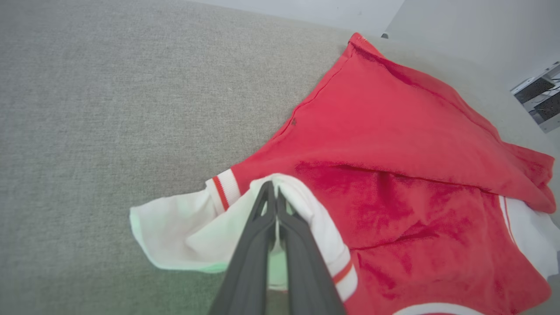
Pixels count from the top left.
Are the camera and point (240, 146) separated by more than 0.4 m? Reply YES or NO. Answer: NO
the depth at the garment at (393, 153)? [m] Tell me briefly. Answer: Estimated at 0.199 m.
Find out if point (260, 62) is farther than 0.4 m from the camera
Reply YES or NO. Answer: NO
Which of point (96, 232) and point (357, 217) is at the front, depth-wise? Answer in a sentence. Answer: It's point (96, 232).
